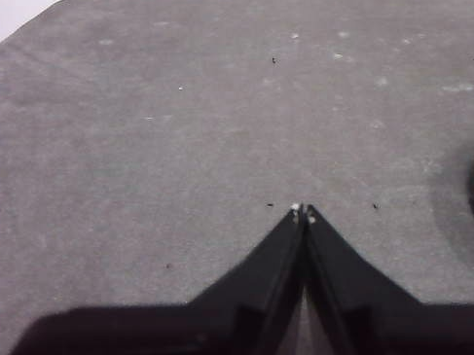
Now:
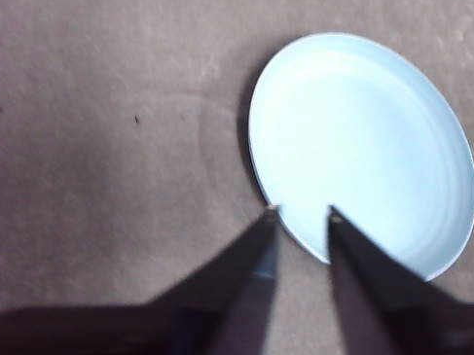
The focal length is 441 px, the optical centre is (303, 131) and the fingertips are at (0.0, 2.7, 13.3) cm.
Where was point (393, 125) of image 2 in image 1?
out of view
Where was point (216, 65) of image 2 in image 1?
[437, 164]
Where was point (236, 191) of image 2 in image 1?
out of view
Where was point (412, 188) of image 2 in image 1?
out of view
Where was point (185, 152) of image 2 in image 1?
[424, 229]
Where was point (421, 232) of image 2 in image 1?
out of view
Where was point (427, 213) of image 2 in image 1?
out of view
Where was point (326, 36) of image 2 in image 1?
out of view
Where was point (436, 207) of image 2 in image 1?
out of view
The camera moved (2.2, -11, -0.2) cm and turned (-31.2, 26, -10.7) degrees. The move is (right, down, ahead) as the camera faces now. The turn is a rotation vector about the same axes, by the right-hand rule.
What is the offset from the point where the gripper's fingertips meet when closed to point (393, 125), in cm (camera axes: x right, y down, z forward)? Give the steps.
Match in image 1: out of view, so can't triangulate
Depth ≈ 37.6 cm
Right of the camera = (x − centre x) × depth / focal length = (393 − 303) × 37.6 / 441 = 7.7 cm
Down from the camera = (y − centre y) × depth / focal length = (125 − 131) × 37.6 / 441 = -0.5 cm
From the fingertips = (right, down, depth) − fingertips = (7.7, -0.5, 37.6) − (0.0, 2.7, 13.3) = (7.7, -3.2, 24.3) cm
Between the fingers? no
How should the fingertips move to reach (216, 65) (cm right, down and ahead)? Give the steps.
Match in image 1: (437, 164)
Lens distortion: small
With the camera's turn undone = (437, 164) rotated by (31.2, -26, 10.7) degrees = (247, -85)
Shift in y = -85 − 65 = -150 px
Pixels from centre = -85 − 131 = -216 px
Depth = (focal length × move down − pixels from centre × move ahead) / shift = (441 × (-11) − (-216) × (-0.2)) / (-150) = (-4851 − 43.2) / (-150) = -4894.2 / (-150) = 32.6 cm
Right of the camera = (x − centre x) × depth / focal length = (216 − 303) × 32.6 / 441 = -6.4 cm
Down from the camera = (y − centre y) × depth / focal length = (65 − 131) × 32.6 / 441 = -4.9 cm
From the fingertips = (right, down, depth) − fingertips = (-6.4, -4.9, 32.6) − (0.0, 2.7, 13.3) = (-6.4, -7.6, 19.3) cm
Between the fingers? no
